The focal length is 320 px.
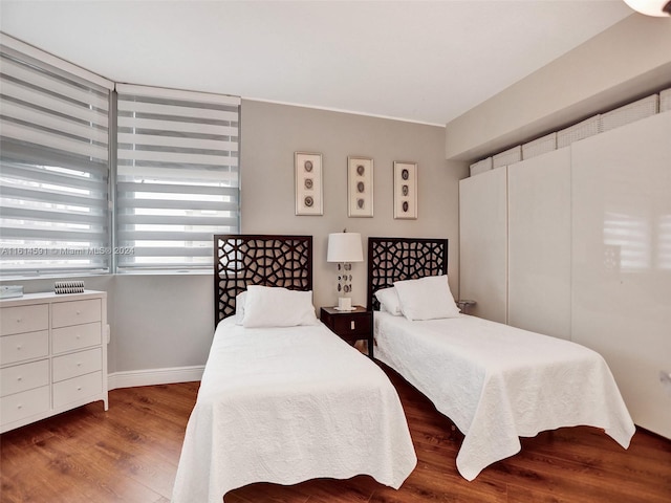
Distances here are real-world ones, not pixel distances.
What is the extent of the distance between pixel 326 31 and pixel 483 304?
9.47 ft

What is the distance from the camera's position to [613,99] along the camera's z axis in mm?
2268

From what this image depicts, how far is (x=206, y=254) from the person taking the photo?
3047 mm

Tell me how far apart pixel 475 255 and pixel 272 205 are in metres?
2.24

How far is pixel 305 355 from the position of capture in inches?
75.8

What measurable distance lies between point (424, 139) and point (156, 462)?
3.69m

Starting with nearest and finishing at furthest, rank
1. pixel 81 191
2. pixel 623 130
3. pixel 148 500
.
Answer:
pixel 148 500 → pixel 623 130 → pixel 81 191

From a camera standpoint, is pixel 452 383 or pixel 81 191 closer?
pixel 452 383

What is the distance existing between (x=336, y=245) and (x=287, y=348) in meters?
1.26

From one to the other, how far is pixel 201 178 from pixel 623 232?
335cm

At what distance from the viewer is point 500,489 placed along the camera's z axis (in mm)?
1639

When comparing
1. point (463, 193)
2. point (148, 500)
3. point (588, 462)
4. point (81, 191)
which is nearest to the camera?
point (148, 500)

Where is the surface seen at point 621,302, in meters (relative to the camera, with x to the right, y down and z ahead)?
(1.94, 0.35, 2.20)

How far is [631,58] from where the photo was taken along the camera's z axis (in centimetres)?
201

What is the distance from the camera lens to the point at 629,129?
7.04 ft

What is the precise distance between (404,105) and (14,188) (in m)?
3.26

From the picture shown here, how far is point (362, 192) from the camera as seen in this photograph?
11.3 ft

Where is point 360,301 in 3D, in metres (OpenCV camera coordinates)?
(0.26, 0.53, 3.45)

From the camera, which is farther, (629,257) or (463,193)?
(463,193)

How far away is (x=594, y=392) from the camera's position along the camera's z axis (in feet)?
6.35

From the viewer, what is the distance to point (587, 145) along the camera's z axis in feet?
7.88

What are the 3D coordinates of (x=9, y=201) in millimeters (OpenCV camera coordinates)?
(-2258, -345, 2246)
